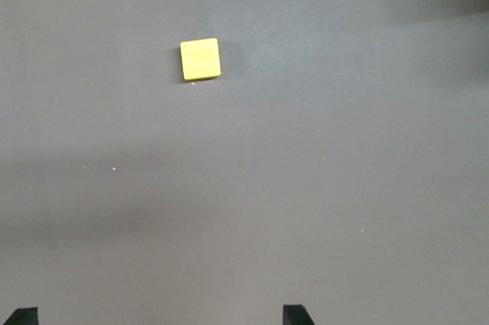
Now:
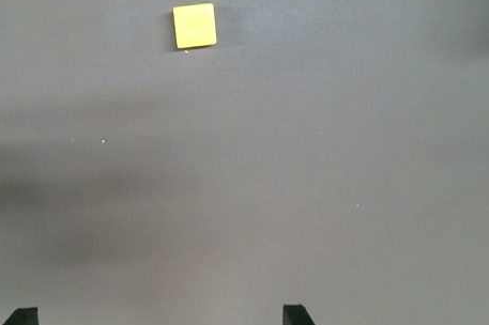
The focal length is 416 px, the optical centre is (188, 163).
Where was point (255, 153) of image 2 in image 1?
[259, 179]
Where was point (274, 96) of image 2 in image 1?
[276, 125]
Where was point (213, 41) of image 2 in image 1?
[218, 73]
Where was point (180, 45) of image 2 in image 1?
[187, 77]
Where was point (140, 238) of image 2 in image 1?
[149, 264]
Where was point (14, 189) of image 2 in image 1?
[28, 215]
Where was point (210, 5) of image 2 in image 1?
[214, 40]
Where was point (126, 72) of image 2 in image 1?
[136, 103]
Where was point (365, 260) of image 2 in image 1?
[372, 286]
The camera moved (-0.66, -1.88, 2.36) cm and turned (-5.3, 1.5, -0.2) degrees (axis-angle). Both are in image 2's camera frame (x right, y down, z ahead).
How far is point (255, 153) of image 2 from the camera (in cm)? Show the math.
In image 1: (259, 179)
Lens distortion: small
Corrected for the turn = (259, 179) rotated by (5.3, -1.5, 0.2) degrees = (248, 141)
Disparity in y = 141 - 153 = -12 px
Pixels from centre = 141 - 163 = -22 px
Depth = (focal length * move down - pixels from centre * move ahead) / disparity = (416 * (-1.88) - (-22) * 2.36) / (-12) = (-782.08 - (-51.92)) / (-12) = -730.16 / (-12) = 60.8 cm
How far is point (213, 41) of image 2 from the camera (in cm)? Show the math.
In image 1: (218, 73)
Lens distortion: small
Corrected for the turn = (218, 73) rotated by (5.3, -1.5, 0.2) degrees = (208, 32)
Disparity in y = 32 - 41 = -9 px, too small to triangulate
Depth ≈ 51.5 cm
